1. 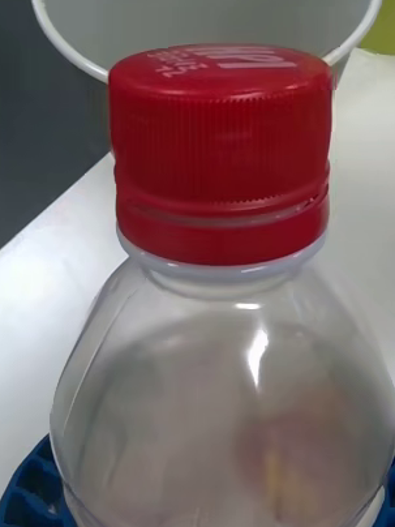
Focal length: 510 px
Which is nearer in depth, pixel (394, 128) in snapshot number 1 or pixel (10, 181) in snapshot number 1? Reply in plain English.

Of pixel (394, 128) in snapshot number 1 and pixel (10, 181) in snapshot number 1, the camera is closer to pixel (394, 128) in snapshot number 1.

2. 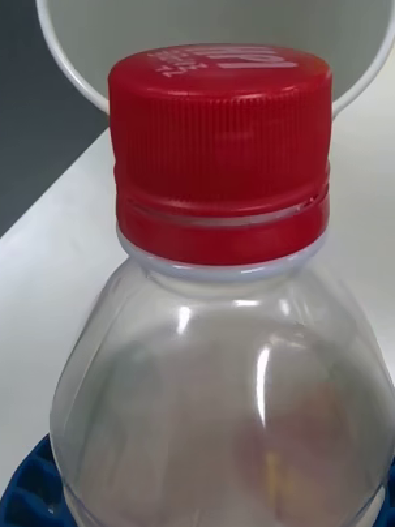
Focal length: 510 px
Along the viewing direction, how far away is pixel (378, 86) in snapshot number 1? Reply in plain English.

The camera sees pixel (378, 86) in snapshot number 1 at a depth of 543 mm.

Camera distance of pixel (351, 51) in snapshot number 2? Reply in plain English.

Pixel (351, 51) in snapshot number 2 appears at a camera distance of 338 mm.

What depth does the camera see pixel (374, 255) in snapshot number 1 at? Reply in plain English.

The camera is separated from pixel (374, 255) in snapshot number 1 by 464 mm.

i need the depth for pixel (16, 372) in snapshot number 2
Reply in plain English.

The depth of pixel (16, 372) in snapshot number 2 is 468 mm.

